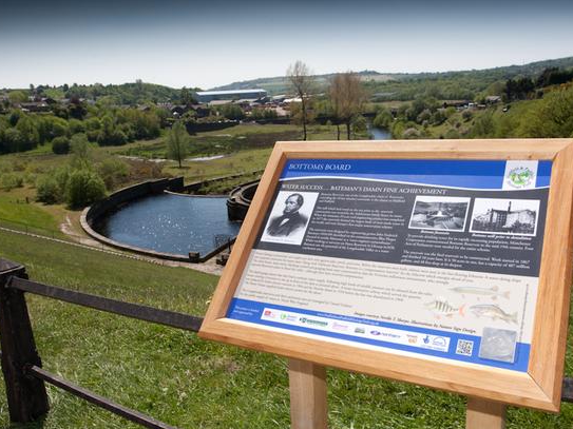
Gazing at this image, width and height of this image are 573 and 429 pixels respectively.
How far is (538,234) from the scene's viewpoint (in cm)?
137

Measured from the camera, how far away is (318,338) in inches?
60.6

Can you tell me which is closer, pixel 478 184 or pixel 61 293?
pixel 478 184

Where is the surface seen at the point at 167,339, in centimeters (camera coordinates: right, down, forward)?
(-101, 107, 428)

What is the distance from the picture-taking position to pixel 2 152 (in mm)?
68941

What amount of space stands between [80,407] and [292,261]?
227 centimetres

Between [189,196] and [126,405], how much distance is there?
5117 centimetres

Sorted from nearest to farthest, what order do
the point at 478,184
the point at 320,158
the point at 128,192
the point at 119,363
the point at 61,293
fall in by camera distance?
the point at 478,184
the point at 320,158
the point at 61,293
the point at 119,363
the point at 128,192

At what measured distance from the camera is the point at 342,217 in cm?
175

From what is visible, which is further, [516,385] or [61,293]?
[61,293]

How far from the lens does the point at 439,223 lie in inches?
60.4

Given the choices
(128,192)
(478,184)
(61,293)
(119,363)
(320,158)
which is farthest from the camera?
(128,192)

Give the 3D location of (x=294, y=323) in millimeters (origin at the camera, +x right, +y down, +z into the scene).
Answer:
(28, 353, 1613)

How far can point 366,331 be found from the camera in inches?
58.3

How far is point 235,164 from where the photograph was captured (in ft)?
225

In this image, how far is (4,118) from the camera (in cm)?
7681

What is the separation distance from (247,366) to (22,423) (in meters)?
1.48

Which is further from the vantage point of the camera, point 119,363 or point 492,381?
point 119,363

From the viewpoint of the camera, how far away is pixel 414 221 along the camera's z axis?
5.21 ft

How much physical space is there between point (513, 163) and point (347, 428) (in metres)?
1.96

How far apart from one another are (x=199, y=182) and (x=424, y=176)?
187ft

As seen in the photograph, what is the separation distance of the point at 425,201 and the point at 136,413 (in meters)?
1.60

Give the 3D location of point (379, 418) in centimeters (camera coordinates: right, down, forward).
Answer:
(56, 123, 297)
